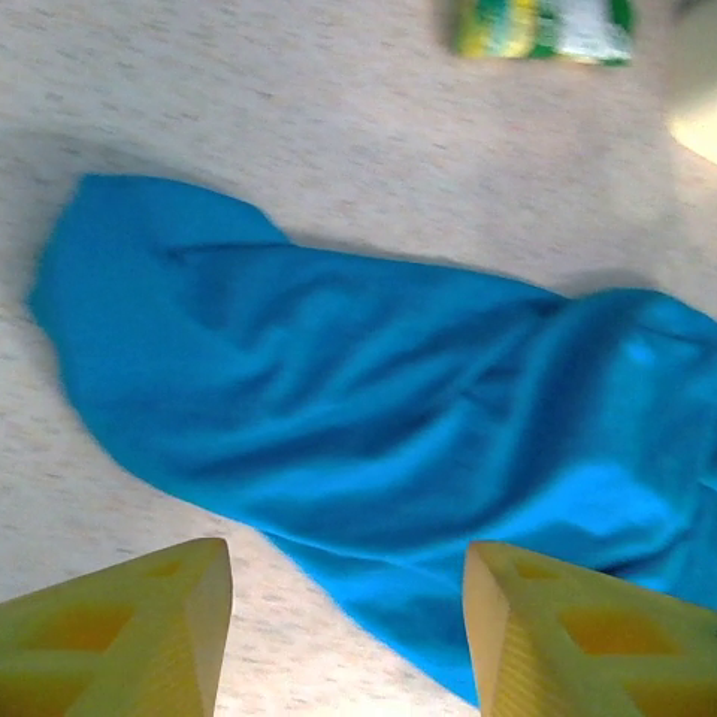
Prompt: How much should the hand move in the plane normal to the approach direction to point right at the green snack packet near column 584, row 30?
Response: right by 15.9 cm, then up by 9.3 cm

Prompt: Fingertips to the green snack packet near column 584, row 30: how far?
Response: roughly 42.5 cm

